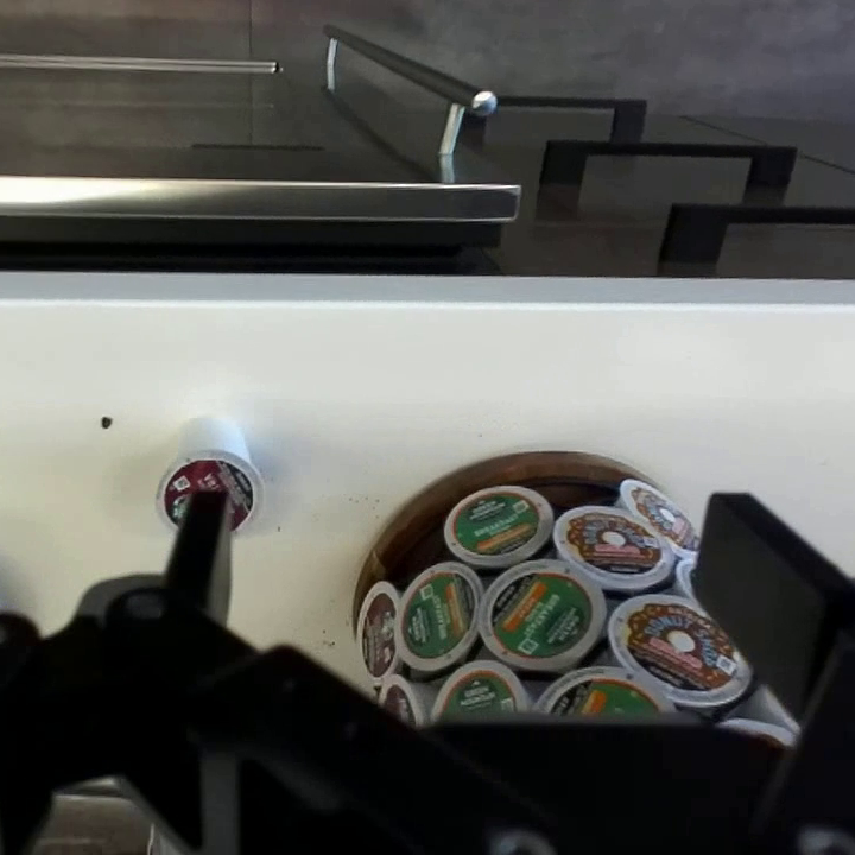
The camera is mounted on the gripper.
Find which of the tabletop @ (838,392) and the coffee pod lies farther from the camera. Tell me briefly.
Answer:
My answer is the tabletop.
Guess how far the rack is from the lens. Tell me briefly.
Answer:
It's about 43.9 cm away.
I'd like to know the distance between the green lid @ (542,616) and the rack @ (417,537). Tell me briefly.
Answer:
Looks like 10.2 cm.
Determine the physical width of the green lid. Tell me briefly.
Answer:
4.9 cm or so.
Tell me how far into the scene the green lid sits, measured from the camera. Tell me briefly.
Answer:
Looks like 34.6 cm.
